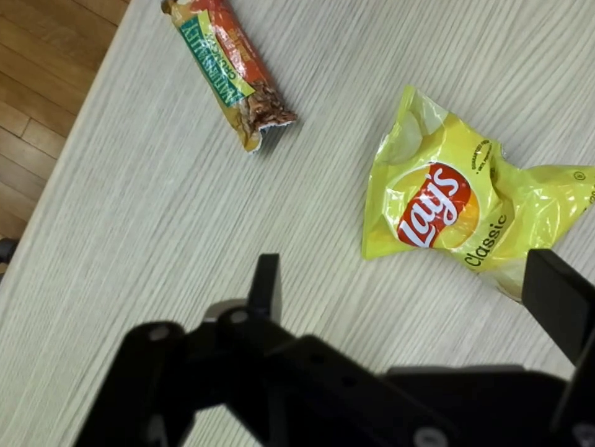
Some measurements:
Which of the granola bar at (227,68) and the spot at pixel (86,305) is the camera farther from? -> It's the spot at pixel (86,305).
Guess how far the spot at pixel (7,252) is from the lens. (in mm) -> 1128 millimeters, roughly.
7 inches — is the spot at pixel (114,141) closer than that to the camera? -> nope
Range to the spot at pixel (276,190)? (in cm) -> 35.1 centimeters or so.
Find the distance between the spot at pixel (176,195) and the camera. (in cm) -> 35.9 centimeters.
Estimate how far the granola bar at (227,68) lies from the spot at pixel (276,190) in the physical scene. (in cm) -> I'd say 9.5 centimeters.
